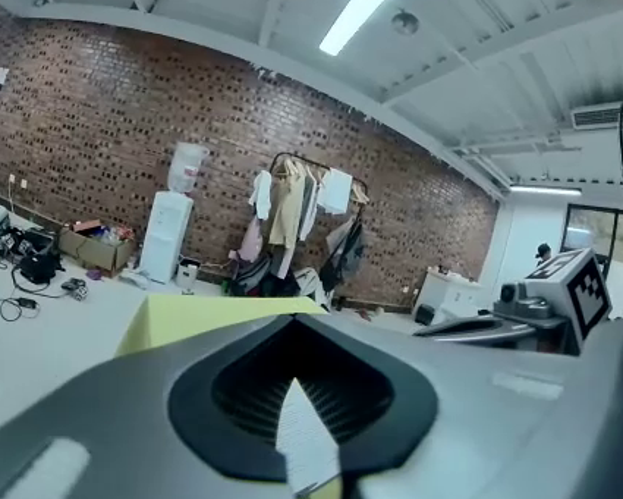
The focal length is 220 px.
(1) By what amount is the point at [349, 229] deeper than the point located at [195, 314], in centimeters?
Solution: About 178 centimeters.
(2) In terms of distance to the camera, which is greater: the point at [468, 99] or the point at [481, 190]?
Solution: The point at [481, 190].
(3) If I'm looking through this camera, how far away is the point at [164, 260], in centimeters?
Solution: About 178 centimeters.
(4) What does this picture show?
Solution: A wide-angle view past a gripper shows a room with a brick wall, a water dispenser, a rack of hanging clothes and a cardboard box of assorted items.
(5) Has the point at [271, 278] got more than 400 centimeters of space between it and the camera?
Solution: No.
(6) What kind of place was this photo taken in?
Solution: It was taken indoors, in a room with a brick wall and a white ceiling with exposed beams.
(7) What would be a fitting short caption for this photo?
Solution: Gripper's view of a brick-walled workspace
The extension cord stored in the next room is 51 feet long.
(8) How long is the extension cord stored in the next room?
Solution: 51 feet
